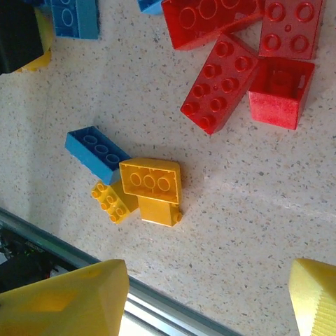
Prompt: The red lego @ <220, 84>: how wide, in m? Just the number.
Response: 0.035

Prompt: How long is the red lego @ <220, 84>, measured along its longest visible side, in m? Just the number.
Response: 0.063

Prompt: From this vantage point, how far off is the red lego @ <220, 84>, in m? Just the number.
Response: 0.182

